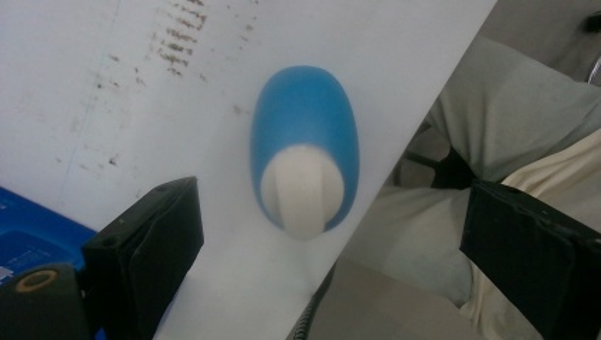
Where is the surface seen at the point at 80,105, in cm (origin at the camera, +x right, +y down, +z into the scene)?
(-21.8, -6.4, 30.3)

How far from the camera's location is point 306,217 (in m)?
0.113

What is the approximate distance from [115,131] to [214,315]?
234 millimetres

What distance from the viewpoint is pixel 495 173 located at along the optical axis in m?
0.457

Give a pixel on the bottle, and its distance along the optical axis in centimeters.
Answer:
(305, 152), 12.0 centimeters

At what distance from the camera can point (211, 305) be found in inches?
14.09

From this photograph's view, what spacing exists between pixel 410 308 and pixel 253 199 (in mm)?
960

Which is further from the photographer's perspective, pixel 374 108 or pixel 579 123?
pixel 579 123

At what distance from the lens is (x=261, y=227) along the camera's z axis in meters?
0.329

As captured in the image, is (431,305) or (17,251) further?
(431,305)

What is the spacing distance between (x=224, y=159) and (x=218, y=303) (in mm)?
174

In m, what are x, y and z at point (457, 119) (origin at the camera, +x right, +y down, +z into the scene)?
(0.228, -0.072, 0.442)

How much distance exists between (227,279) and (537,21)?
102.9 centimetres

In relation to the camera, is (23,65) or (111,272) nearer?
(111,272)

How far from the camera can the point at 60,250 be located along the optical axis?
0.963ft

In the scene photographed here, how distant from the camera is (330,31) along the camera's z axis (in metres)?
0.277

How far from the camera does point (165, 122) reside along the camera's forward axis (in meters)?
0.304

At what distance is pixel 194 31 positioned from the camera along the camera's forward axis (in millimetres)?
282
